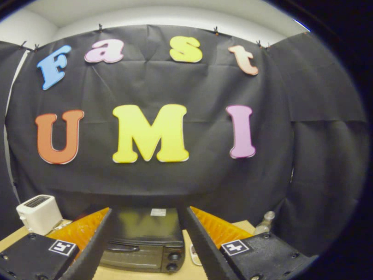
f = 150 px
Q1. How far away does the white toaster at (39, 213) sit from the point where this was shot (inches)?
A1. 11.1 inches

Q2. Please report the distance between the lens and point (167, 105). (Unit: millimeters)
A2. 700 millimeters

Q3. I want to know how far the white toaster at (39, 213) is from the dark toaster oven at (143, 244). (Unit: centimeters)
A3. 48.0 centimeters

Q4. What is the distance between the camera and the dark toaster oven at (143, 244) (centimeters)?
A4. 25.0 centimeters

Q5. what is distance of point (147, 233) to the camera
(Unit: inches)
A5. 11.8 inches

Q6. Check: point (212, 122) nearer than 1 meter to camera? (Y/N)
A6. Y

